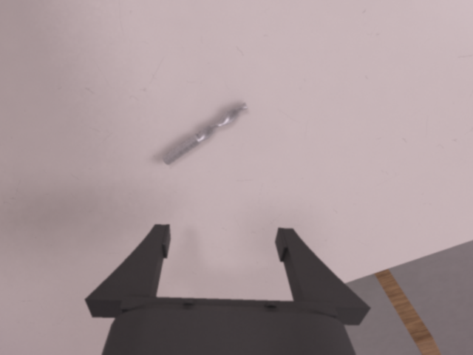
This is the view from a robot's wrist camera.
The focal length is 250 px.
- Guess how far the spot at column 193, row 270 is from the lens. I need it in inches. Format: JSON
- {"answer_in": 11.0}
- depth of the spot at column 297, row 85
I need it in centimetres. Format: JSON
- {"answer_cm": 17.3}
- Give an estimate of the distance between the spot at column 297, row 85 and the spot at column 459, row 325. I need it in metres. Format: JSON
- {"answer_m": 2.618}
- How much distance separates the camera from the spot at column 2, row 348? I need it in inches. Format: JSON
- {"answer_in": 14.3}
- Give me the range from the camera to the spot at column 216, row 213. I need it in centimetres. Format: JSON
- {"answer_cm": 23.2}
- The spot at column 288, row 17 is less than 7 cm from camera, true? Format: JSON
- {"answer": false}
